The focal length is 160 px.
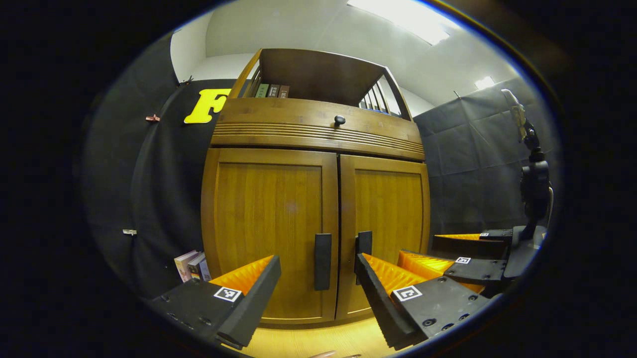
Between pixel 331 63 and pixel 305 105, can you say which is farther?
pixel 331 63

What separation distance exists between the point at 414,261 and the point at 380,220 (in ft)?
0.785

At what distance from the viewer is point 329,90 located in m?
0.743

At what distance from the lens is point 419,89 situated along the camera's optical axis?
1674 mm

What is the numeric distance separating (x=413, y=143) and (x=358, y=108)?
0.639ft

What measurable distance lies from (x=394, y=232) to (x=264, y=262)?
1.040 ft

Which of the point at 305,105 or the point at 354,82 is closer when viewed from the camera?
the point at 305,105

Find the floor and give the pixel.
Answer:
(319, 343)

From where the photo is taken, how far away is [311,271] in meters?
0.289

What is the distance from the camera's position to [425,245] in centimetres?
33.3

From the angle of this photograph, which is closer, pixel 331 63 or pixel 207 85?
pixel 331 63

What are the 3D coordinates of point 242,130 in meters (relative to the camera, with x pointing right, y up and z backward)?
(-0.163, 0.128, -0.302)

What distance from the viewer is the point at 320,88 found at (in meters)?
0.725

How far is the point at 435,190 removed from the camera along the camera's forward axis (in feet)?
3.022

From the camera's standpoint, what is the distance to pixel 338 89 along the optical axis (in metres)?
0.730

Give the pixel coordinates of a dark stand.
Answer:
[534, 188]

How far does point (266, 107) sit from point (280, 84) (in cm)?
51.9

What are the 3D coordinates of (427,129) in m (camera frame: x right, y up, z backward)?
(0.926, 0.501, -1.031)

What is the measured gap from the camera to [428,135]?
1027 mm

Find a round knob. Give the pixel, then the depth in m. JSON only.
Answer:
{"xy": [339, 120], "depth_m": 0.333}
